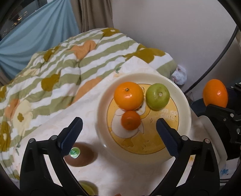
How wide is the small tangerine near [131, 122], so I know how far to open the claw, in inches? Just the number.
1.4
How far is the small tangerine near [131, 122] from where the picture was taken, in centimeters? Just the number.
15.4
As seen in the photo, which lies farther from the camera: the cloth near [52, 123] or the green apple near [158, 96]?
cloth
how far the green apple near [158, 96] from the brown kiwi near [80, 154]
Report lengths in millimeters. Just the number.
175
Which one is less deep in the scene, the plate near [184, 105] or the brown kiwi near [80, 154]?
brown kiwi
